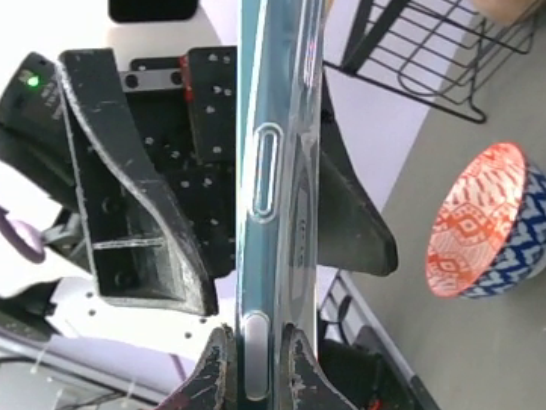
The surface at (x=282, y=341) further away than the surface at (x=357, y=389)?
A) No B) Yes
A)
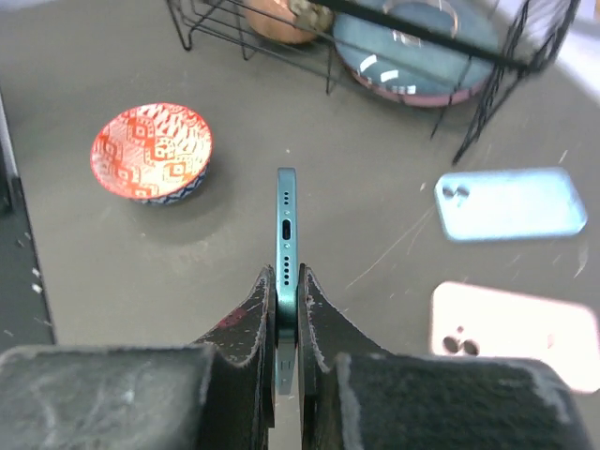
The surface at (x=270, y=302) further away than the surface at (x=539, y=133)?
A) Yes B) No
B)
